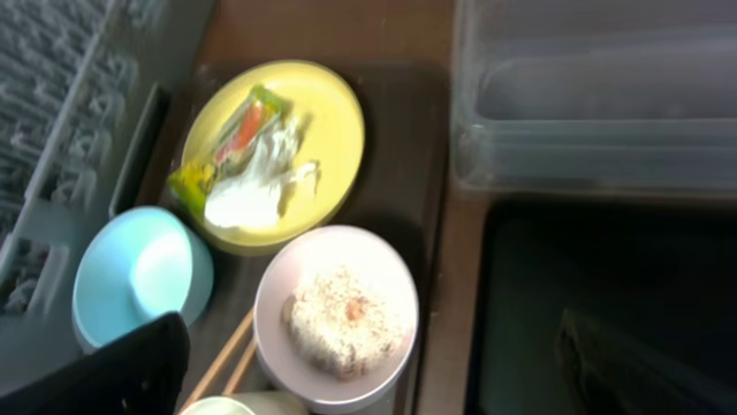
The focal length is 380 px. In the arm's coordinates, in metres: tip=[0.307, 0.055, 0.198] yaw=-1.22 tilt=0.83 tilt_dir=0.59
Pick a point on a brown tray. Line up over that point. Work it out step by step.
Brown tray: pixel (393, 205)
Where the gripper would land: (434, 349)
Offset right in the picture ≈ -0.028 m
Offset up in the picture ≈ 0.116 m
Picture right, in the arm's axes = (cos(yaw), sin(yaw)) = (cos(-1.22), sin(-1.22)) = (0.344, -0.939)
Picture up, in the arm's axes = (-sin(yaw), cos(yaw)) = (0.939, 0.344)
Move = offset right * picture right + offset up * picture up = -0.028 * (0.344, -0.939) + 0.116 * (0.939, 0.344) = (0.099, 0.066) m
Target = tip + move = (0.307, 0.055) + (0.099, 0.066) = (0.406, 0.121) m
Length of the move = sqrt(0.099^2 + 0.066^2) = 0.119 m
Lined up to begin with (within 0.02 m)? 0.119 >= 0.02, so no
